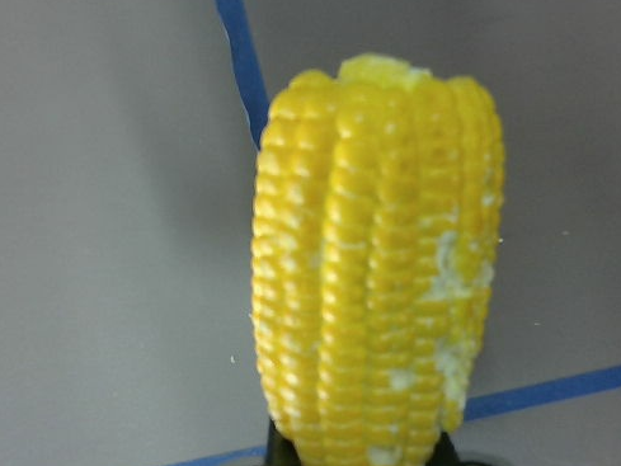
Input: Determine whether the spot at (149, 27) is positioned farther from the camera than the spot at (264, 351).
Output: Yep
Input: Determine whether the spot at (313, 133) is positioned farther from the camera than the spot at (179, 451).
Output: Nope
Input: What is the distance between the camera and the spot at (203, 445)? Use a full sentence.
Output: The z-distance from the camera to the spot at (203, 445) is 26.1 centimeters.
Input: Distance of the spot at (8, 102) from the lens? Tell me briefly.
Output: The spot at (8, 102) is at a depth of 23.1 centimeters.
Input: For this image, determine the depth of the spot at (527, 361). Use a full sentence.
Output: As far as I can tell, the spot at (527, 361) is 25.0 centimeters from the camera.
